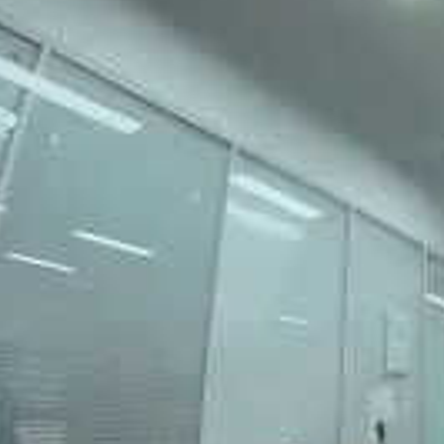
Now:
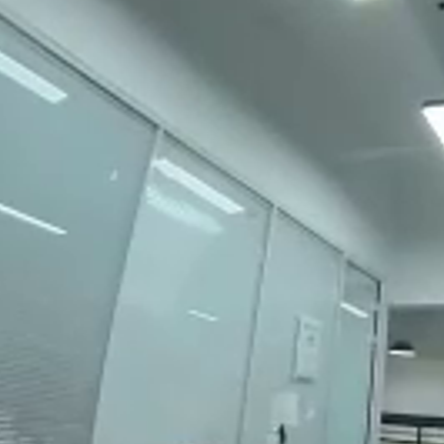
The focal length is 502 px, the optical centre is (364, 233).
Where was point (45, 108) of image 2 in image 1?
[121, 140]
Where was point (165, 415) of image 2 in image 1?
[266, 420]
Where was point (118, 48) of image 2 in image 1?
[184, 75]
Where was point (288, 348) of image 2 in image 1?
[379, 345]
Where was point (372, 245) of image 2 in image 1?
out of view
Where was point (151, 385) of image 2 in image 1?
[251, 393]
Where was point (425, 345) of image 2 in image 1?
out of view
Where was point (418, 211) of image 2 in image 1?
out of view
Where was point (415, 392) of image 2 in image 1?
out of view
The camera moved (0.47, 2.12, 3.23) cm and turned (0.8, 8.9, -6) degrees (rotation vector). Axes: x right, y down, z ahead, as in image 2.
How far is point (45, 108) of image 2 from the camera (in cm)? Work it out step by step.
Same point in image 1: (121, 140)
Lens distortion: too large to triangulate
Depth by eye ≈ 194.0 cm
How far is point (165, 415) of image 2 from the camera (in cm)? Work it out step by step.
Same point in image 1: (266, 420)
Lens distortion: too large to triangulate
Depth by eye ≈ 240.0 cm
